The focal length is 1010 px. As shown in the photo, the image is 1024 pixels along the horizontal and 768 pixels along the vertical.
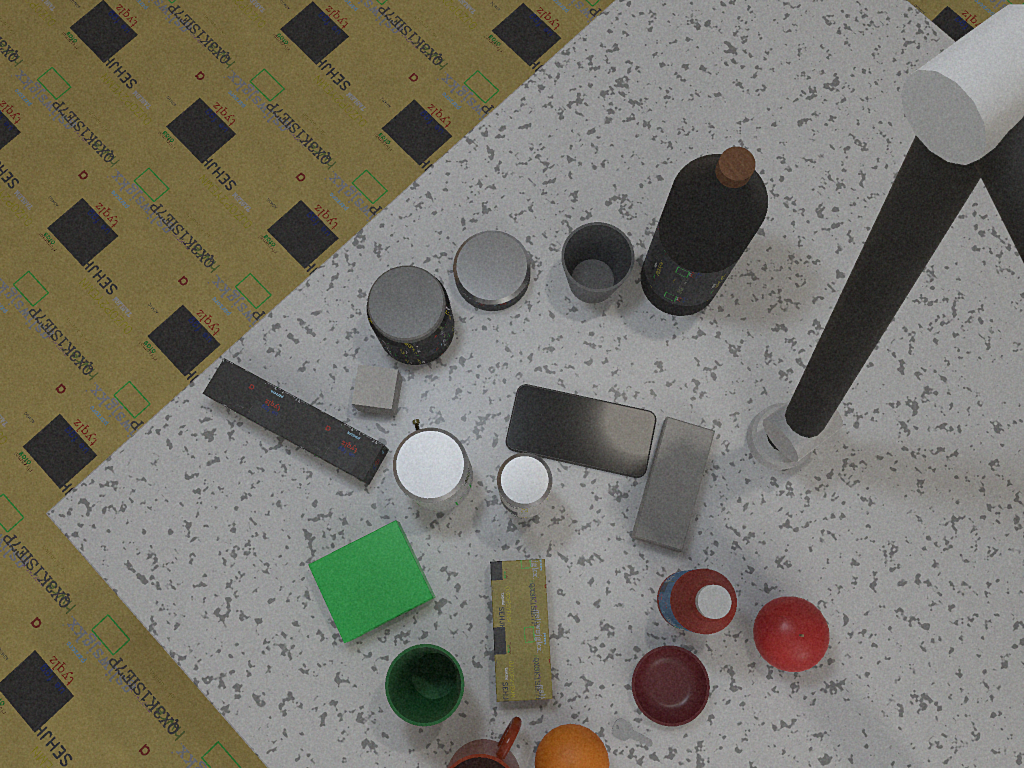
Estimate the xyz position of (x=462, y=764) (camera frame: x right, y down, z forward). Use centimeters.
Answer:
(-5.0, 38.7, 103.2)

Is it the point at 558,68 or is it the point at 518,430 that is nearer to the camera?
the point at 518,430

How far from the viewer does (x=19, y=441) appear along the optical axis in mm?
1818

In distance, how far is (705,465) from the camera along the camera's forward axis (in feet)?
3.500

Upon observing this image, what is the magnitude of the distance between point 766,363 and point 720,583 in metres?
0.286

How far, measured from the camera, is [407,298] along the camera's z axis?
3.366 ft

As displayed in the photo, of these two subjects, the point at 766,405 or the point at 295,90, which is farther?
the point at 295,90

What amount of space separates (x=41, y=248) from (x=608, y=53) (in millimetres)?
1220

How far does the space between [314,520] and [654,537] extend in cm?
36.2

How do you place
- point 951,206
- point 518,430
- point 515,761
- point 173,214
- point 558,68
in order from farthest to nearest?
point 173,214
point 558,68
point 518,430
point 515,761
point 951,206

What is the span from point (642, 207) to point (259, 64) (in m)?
1.110

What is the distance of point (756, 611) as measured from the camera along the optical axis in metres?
1.064

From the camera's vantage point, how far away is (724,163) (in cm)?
83.3

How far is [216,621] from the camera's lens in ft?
3.501

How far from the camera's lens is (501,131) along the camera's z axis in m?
1.175

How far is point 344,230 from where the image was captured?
6.209ft

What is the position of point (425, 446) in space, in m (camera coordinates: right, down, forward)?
(-0.085, 0.061, 0.991)
